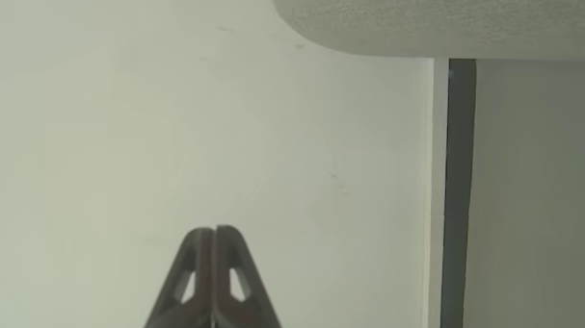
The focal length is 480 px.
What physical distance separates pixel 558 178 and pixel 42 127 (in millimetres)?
592

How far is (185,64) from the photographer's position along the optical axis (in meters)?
0.578

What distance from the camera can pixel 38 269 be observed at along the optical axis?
561 mm

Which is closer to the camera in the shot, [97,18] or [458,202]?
[97,18]

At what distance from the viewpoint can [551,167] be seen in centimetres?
57.0

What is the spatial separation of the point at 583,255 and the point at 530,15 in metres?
0.430

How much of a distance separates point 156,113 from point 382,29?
13.97 inches

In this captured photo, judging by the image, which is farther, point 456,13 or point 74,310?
point 74,310

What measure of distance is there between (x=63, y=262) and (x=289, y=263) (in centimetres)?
30.7

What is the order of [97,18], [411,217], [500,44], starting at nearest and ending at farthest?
[500,44], [97,18], [411,217]

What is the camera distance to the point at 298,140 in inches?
25.04

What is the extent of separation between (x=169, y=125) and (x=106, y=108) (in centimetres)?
7.7

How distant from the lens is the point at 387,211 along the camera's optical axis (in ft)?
2.281

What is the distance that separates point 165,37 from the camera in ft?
1.856

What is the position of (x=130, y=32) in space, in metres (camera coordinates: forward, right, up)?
(0.554, -0.188, 0.153)

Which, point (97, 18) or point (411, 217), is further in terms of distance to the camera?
point (411, 217)

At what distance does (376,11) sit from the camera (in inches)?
11.40

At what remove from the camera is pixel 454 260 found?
73.3 cm

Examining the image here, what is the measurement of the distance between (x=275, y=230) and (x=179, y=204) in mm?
137

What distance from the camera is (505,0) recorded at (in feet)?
0.668

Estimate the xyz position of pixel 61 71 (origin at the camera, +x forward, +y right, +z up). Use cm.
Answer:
(53.7, -26.7, 10.8)

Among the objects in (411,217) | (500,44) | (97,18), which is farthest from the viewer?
(411,217)

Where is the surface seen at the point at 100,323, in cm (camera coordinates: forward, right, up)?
(59.6, -26.0, -21.6)
